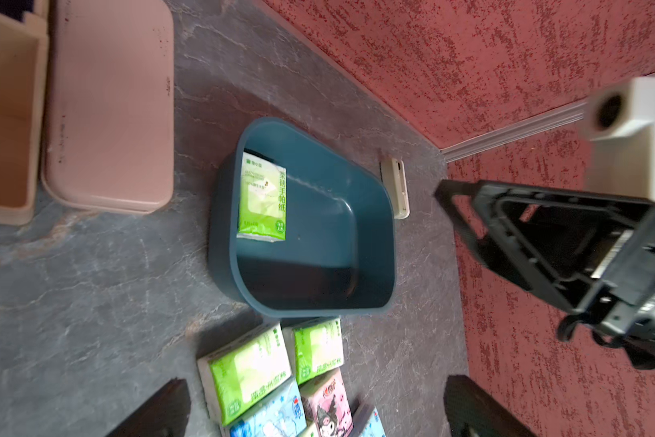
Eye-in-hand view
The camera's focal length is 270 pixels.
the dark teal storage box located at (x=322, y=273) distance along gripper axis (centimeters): 22.9
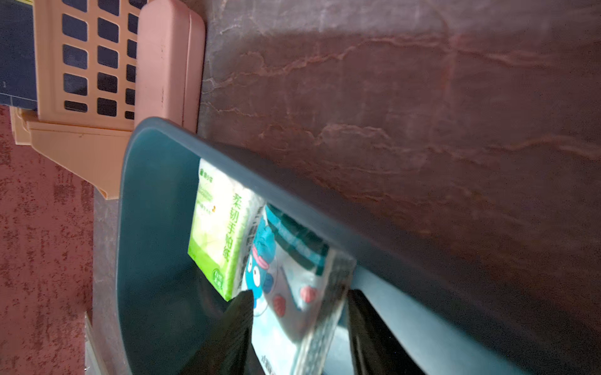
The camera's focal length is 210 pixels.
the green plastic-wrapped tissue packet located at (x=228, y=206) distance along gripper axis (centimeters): 4.2
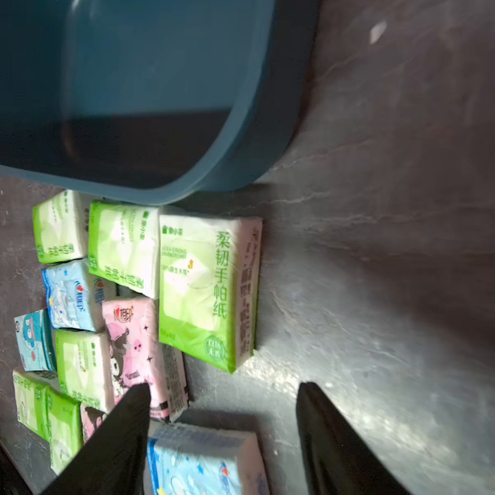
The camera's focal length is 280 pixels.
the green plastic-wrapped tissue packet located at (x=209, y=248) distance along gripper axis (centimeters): 6.4
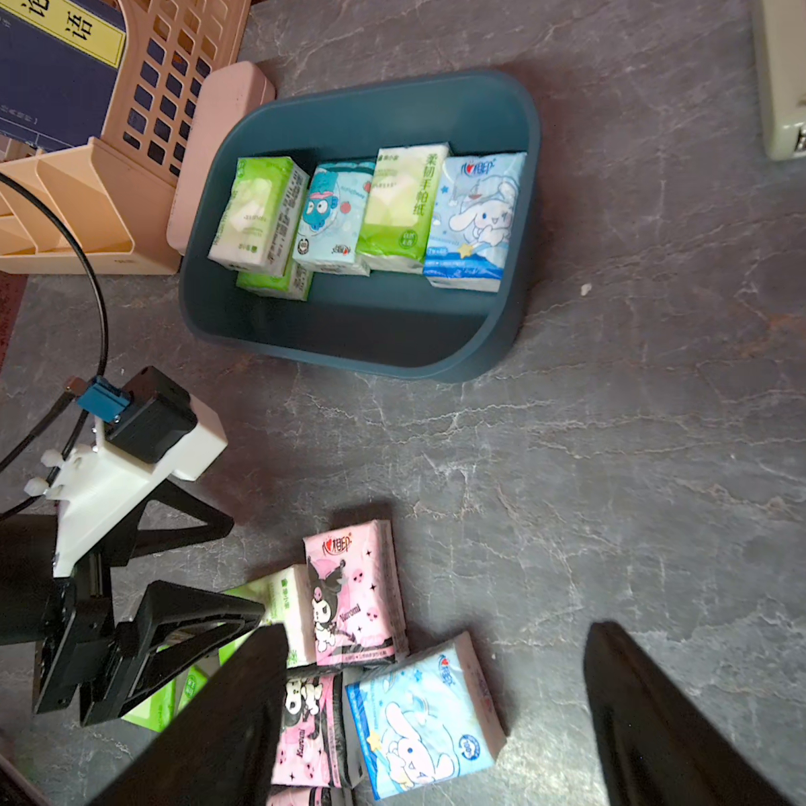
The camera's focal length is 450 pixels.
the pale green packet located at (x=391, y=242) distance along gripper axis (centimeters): 23.7
